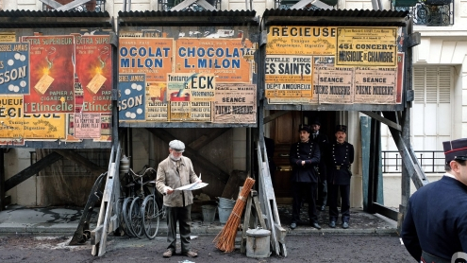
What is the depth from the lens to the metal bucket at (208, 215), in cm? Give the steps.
Opposite edges: (208, 204), (208, 223)
Physical span parallel to the image plane: about 38.8 cm
Span in the image = 223 - 204 = 19 px
Focal length: about 490 px
Distance from the camera = focal length * physical span / span in the image = 490 * 38.8 / 19 = 1000.6 cm
